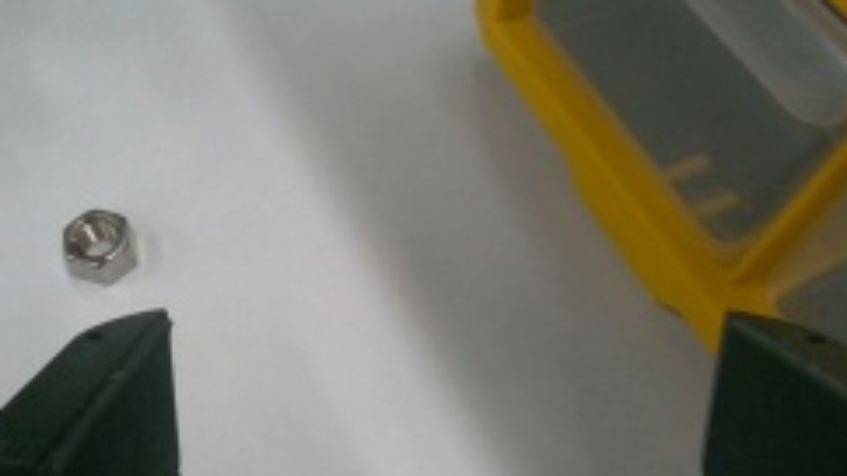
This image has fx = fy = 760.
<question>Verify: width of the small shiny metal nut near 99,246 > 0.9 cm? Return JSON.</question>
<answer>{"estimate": true}</answer>
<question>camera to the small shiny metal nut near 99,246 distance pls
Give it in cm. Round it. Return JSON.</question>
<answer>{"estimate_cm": 25}</answer>
